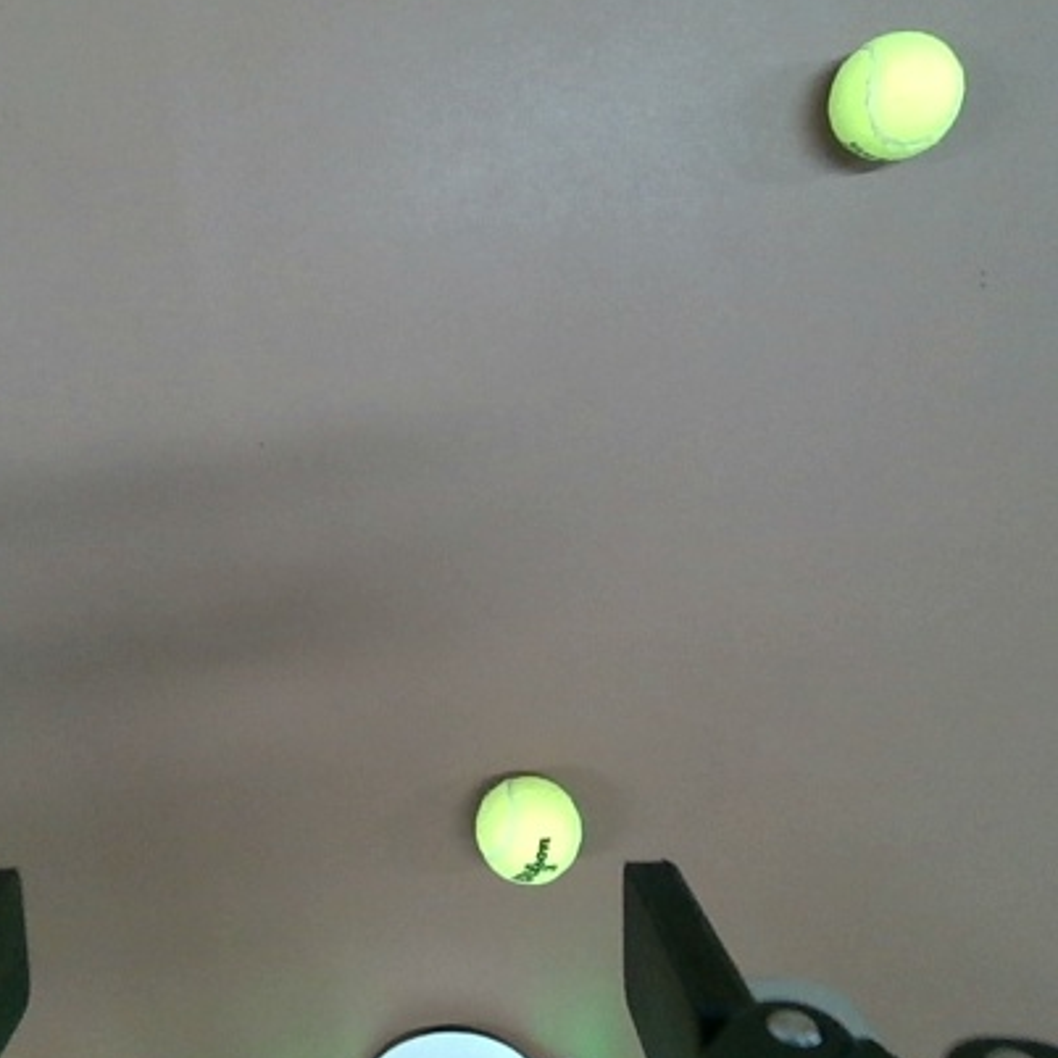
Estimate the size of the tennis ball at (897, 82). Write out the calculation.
Real size ~ 6.4 cm
Edge pixels: (897, 32), (897, 159)
Size in the image = 159 - 32 = 127 px
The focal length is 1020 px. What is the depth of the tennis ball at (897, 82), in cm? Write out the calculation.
Distance = focal length * real size / size in the image = 1020 * 6.4 / 127 = 51.4 cm
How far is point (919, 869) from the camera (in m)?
0.694
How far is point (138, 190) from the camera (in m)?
0.605
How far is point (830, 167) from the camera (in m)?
0.590
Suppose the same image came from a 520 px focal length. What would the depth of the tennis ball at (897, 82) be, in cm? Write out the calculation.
Distance = focal length * real size / size in the image = 520 * 6.4 / 127 = 26.2 cm
